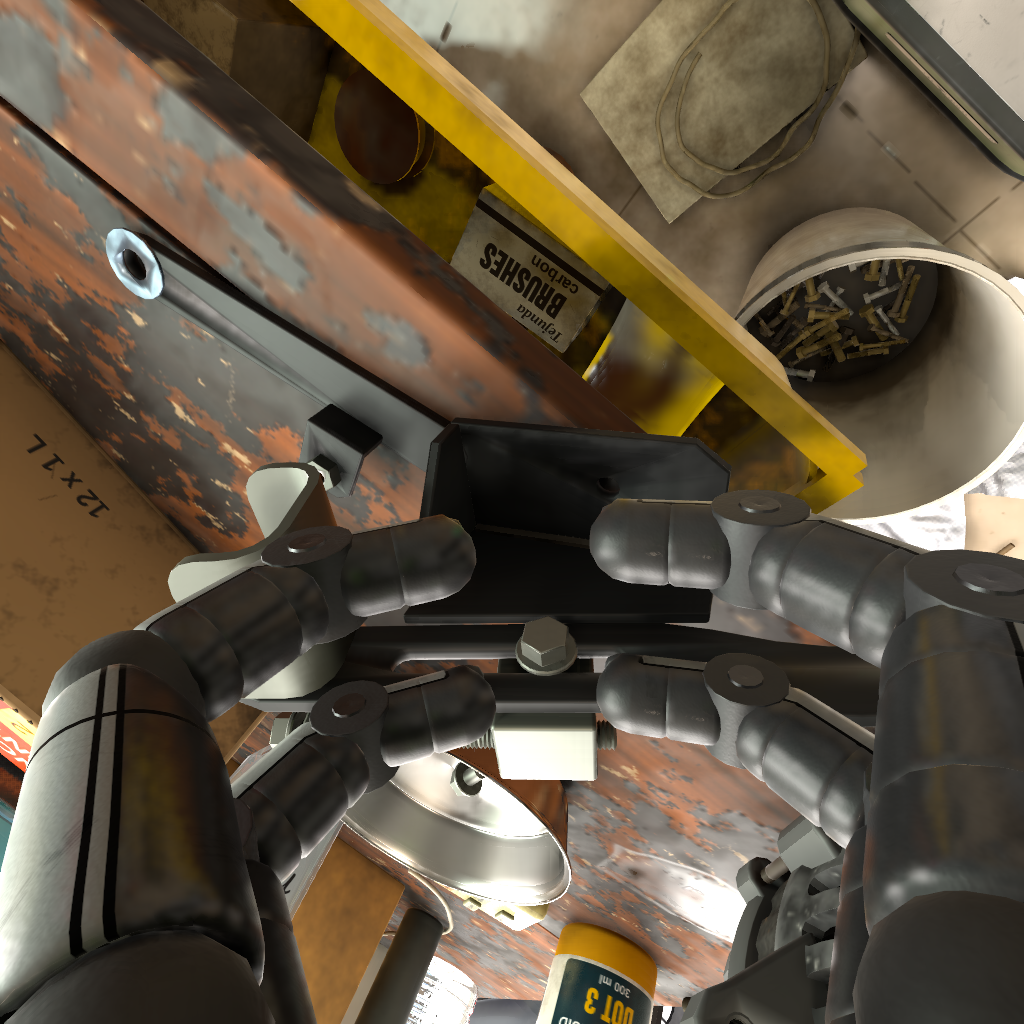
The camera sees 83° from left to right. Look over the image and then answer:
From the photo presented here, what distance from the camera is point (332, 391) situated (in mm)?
196

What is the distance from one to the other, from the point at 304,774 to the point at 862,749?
0.10 meters

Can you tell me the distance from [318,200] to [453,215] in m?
0.32

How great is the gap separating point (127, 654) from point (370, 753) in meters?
0.05

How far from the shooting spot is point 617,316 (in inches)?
17.63

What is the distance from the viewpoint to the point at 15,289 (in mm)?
233

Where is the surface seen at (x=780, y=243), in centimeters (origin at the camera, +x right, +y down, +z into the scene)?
(33.8, -33.8, 72.5)

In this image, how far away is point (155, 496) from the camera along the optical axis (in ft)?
0.93

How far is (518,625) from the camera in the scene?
172mm

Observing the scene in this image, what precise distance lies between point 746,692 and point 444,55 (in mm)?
952

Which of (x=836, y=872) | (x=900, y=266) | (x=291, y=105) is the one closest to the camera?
(x=836, y=872)

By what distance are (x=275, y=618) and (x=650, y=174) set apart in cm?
85.2

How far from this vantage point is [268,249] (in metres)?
0.18

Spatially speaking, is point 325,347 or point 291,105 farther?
point 291,105

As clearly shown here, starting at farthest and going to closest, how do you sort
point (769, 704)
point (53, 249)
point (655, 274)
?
point (655, 274) → point (53, 249) → point (769, 704)

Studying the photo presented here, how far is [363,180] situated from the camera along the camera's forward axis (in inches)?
18.08

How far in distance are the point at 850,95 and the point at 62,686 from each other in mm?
893

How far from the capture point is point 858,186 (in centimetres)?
70.5

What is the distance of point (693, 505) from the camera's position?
0.338 feet

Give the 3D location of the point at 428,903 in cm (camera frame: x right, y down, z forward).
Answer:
(-7.2, 33.9, 49.8)

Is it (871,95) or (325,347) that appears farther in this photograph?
(871,95)

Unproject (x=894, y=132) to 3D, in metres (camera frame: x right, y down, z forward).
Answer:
(0.443, -0.439, 0.666)

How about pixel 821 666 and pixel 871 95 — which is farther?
pixel 871 95
